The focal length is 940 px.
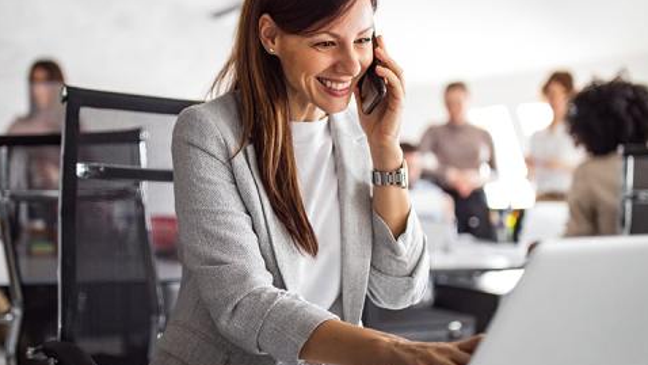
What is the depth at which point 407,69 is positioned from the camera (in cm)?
989

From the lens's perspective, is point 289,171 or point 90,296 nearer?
point 289,171

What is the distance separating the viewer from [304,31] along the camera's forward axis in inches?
54.7

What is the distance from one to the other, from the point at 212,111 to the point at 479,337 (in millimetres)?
650

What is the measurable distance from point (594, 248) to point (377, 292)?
0.75m

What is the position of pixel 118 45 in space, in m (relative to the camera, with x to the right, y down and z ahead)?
(-1.99, -1.33, 9.03)

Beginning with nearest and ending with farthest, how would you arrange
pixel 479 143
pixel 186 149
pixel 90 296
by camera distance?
pixel 186 149, pixel 90 296, pixel 479 143

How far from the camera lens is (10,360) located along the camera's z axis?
2365 millimetres

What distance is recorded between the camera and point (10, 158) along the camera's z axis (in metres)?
2.47

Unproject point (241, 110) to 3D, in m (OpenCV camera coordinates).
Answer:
(-0.13, -0.11, 1.47)

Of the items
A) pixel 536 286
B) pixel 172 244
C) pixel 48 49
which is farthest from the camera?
pixel 48 49

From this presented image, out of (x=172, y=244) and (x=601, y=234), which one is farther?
(x=601, y=234)

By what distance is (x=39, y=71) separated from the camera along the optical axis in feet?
15.7

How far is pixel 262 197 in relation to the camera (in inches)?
55.4

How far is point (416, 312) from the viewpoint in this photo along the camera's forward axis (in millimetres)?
3287

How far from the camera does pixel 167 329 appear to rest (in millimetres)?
1471

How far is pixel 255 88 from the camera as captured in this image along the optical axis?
4.84 feet

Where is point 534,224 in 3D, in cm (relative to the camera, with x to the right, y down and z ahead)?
(143, 28, 640)

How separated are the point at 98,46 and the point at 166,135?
24.2ft

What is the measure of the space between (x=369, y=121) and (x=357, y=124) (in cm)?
7

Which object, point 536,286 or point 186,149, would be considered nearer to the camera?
point 536,286

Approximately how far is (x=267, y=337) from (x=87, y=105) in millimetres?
769

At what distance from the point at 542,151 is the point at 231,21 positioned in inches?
165
